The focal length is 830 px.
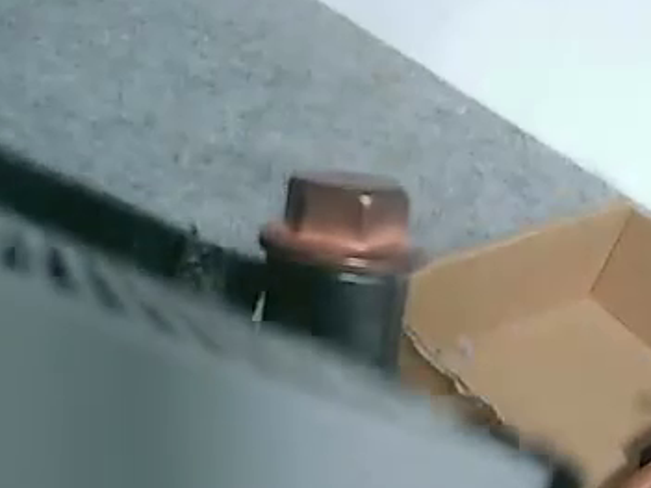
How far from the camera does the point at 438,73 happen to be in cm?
54.9

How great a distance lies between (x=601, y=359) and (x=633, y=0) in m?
0.211

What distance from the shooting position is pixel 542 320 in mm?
370

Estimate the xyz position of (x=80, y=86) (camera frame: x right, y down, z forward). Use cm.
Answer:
(-12.2, -7.9, 43.0)

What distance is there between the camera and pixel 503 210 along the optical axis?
45.1cm

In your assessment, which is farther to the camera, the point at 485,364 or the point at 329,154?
the point at 329,154

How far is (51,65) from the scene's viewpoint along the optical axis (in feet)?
1.441

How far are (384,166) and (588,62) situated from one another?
135 millimetres

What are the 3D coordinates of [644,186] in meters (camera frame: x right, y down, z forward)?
(0.181, -0.033, 0.468)

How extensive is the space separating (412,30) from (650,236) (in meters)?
0.261

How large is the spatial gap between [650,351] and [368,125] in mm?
212

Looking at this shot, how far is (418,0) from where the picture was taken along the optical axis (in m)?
0.546

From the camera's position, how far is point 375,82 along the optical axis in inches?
21.08

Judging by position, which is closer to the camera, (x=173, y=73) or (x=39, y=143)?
(x=39, y=143)

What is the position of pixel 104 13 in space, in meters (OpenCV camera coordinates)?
(-0.129, -0.135, 0.507)

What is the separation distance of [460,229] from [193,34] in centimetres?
21.7

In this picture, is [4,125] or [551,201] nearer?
[4,125]

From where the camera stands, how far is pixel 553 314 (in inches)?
14.60

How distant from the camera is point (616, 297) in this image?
36.3 centimetres

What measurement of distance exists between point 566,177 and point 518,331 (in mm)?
164

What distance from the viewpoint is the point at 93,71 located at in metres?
0.448
